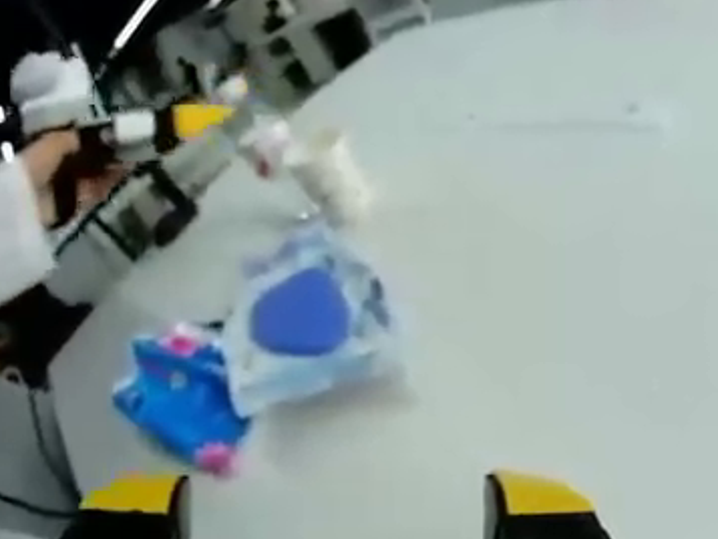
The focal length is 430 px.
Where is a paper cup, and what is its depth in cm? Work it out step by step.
Location: (324, 167)
Opposite edges: (305, 190), (358, 166)
Span in pixels = √((358 − 305)² + (190 − 166)²) = 58 px
Real span ≈ 5.7 cm
Distance from the camera = focal length × real span ÷ span in pixels = 430 × 5.7 ÷ 58 = 42.3 cm
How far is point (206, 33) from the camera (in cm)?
406.4
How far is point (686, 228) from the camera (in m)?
0.208
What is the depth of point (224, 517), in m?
0.250
